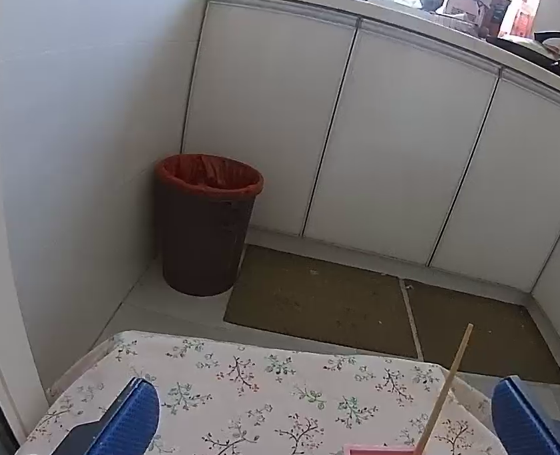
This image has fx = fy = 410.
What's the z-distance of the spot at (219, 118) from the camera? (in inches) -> 43.2
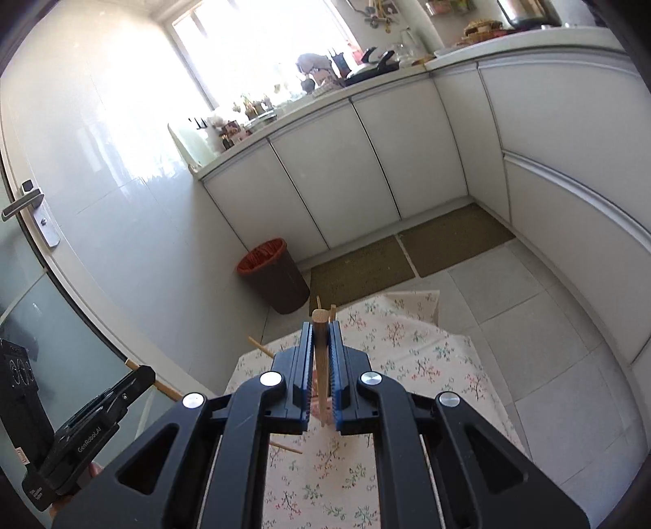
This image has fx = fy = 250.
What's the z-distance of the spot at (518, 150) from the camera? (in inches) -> 20.8
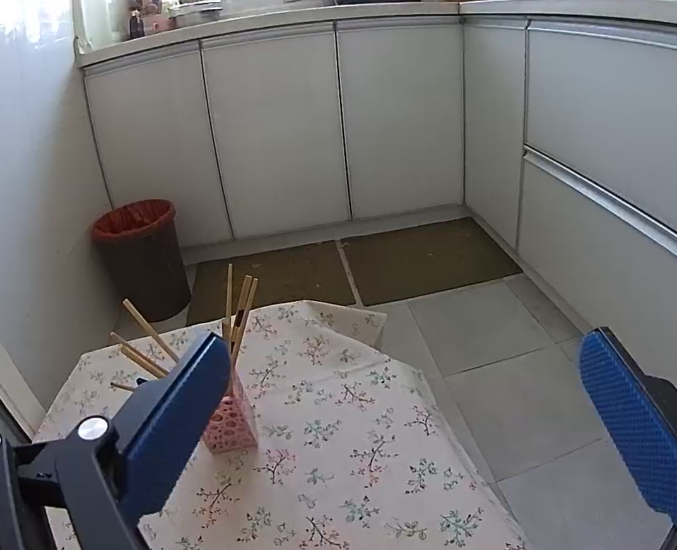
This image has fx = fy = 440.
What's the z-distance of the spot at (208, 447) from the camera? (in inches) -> 20.6
